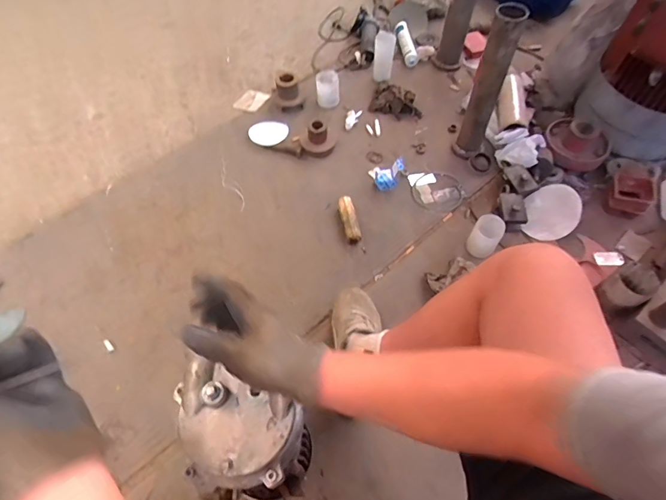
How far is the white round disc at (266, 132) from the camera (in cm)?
147.2
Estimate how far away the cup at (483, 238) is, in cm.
116.7
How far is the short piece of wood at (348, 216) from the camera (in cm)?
125.7
